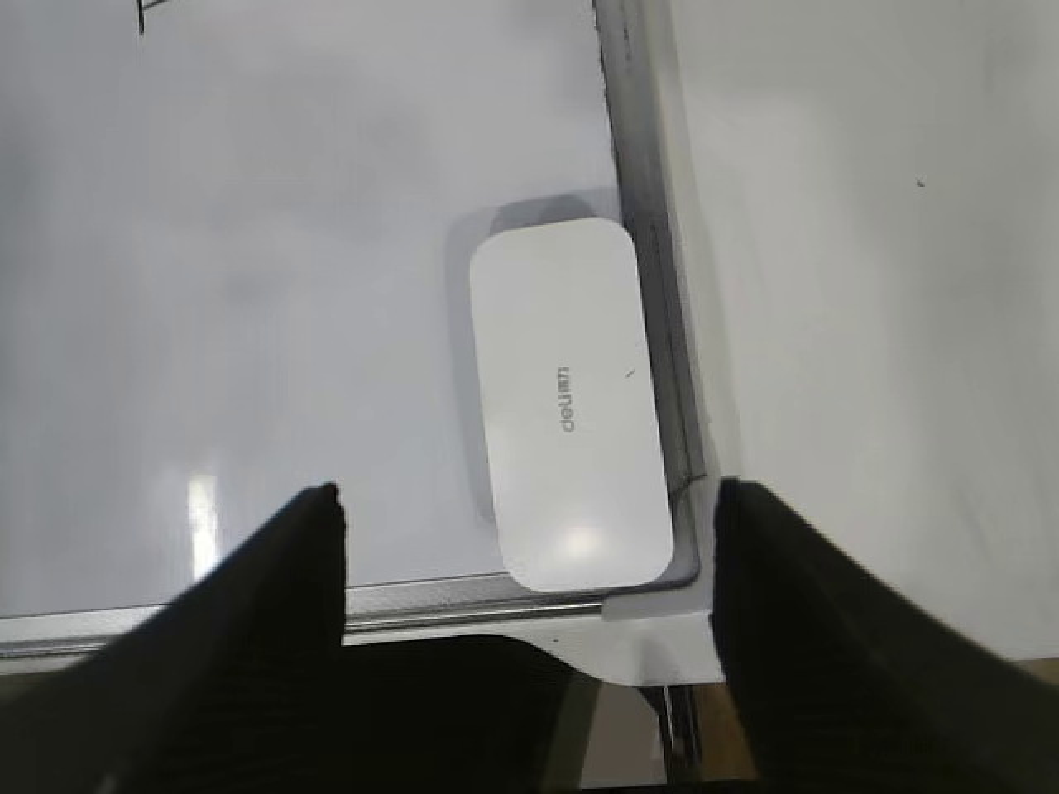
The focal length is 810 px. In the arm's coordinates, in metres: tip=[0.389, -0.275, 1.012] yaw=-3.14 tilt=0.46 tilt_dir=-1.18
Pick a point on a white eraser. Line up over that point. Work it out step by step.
White eraser: at (570, 402)
Going straight down, the gripper lands at: (602, 439)
Offset right in the picture ≈ -0.012 m
Offset up in the picture ≈ 0.013 m
Picture right, in the arm's axes = (cos(yaw), sin(yaw)) = (cos(-3.14), sin(-3.14)) = (-1.000, -0.002)
Picture up, in the arm's axes = (-sin(yaw), cos(yaw)) = (0.002, -1.000)
Move = offset right × picture right + offset up × picture up = -0.012 × (-1.000, -0.002) + 0.013 × (0.002, -1.000) = (0.012, -0.013) m
New position = tip + move = (0.389, -0.275) + (0.012, -0.013) = (0.401, -0.288) m
Length of the move = √(0.012² + (-0.013)²) = 0.018 m
Lined up to begin with (within 0.02 m)? 0.018 < 0.02, so yes
